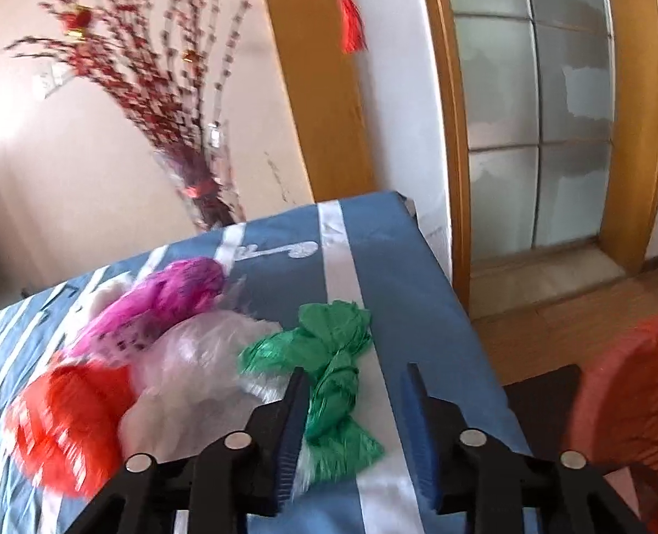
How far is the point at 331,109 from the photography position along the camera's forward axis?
2.363ft

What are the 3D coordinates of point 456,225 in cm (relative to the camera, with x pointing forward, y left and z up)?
(90.7, -35.7, 12.1)

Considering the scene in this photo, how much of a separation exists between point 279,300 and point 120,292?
173 mm

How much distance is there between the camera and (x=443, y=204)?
0.890 meters

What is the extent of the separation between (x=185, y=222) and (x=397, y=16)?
2.469ft

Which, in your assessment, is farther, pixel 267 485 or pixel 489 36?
pixel 489 36

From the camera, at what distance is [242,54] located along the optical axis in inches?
25.46

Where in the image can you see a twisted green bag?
(335, 373)

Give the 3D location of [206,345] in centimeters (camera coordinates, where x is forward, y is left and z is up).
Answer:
(21.6, 8.4, -5.2)

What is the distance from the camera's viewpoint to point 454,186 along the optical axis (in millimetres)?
841

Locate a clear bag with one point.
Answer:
(192,368)

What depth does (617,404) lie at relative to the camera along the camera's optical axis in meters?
0.160

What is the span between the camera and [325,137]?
0.757 metres

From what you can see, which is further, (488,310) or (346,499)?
(488,310)

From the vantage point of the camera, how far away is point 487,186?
1179 mm

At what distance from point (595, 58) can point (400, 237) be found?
138.8 cm

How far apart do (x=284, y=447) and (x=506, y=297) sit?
1.380m

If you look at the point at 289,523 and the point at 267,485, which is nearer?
the point at 267,485

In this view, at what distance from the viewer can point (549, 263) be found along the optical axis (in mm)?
1332
